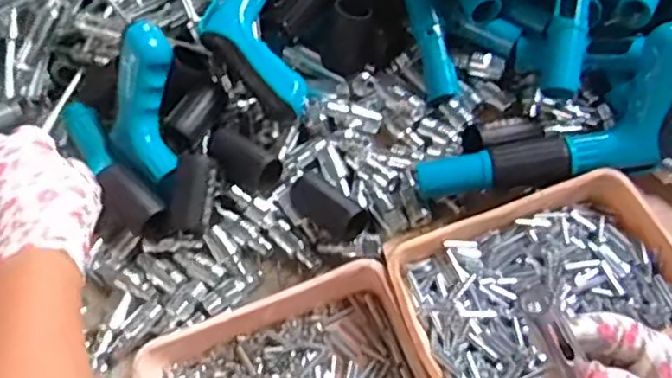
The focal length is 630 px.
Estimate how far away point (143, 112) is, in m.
0.51
